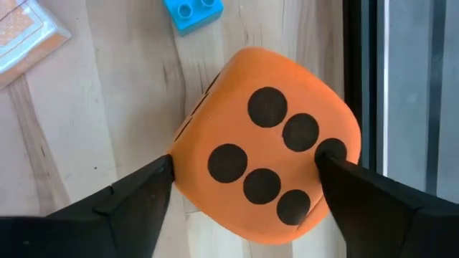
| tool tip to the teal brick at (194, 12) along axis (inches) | 1.7 |
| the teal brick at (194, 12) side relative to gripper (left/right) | left |
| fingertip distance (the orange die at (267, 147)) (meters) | 0.017 |
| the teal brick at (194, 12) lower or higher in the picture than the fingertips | higher |
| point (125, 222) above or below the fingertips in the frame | below |
